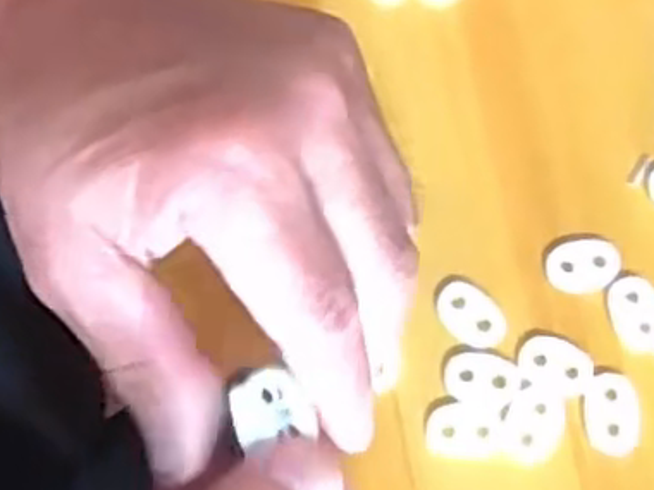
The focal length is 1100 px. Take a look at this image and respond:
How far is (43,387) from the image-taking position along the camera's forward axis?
1.398ft

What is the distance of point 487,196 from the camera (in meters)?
0.353

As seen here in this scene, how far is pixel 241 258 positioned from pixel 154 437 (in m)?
0.051

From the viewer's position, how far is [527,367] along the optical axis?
33.9 cm

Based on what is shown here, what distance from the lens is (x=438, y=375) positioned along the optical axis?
340 millimetres

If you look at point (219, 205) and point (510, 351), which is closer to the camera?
point (219, 205)

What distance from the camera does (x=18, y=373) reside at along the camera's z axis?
42.6 centimetres

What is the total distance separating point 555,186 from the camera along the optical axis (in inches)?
13.87

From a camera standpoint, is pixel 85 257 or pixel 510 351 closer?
pixel 85 257

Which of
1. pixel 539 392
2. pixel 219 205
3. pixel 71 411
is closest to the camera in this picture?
pixel 219 205

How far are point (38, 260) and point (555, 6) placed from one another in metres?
0.201

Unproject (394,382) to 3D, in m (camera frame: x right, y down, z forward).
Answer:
(0.021, 0.041, 0.339)

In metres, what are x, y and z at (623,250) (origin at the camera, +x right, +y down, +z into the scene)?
(0.094, 0.001, 0.345)

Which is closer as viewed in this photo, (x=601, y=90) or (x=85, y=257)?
(x=85, y=257)

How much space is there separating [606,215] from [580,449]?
2.89 inches

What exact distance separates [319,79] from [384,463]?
13.8 centimetres

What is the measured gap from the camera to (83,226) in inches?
9.99

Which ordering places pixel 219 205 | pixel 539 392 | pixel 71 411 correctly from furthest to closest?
pixel 71 411, pixel 539 392, pixel 219 205

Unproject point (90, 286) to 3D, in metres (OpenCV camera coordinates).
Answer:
(-0.055, 0.009, 0.258)

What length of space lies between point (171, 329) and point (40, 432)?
0.185 m

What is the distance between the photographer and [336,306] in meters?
0.249

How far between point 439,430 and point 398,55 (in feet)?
0.408

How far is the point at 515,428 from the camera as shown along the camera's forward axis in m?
0.334
